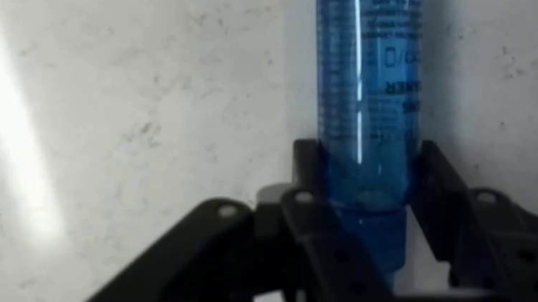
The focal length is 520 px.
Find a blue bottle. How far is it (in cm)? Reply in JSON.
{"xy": [369, 53], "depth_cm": 14.6}
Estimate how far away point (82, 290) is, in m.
0.177
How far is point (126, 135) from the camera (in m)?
0.173
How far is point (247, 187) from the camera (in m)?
0.177
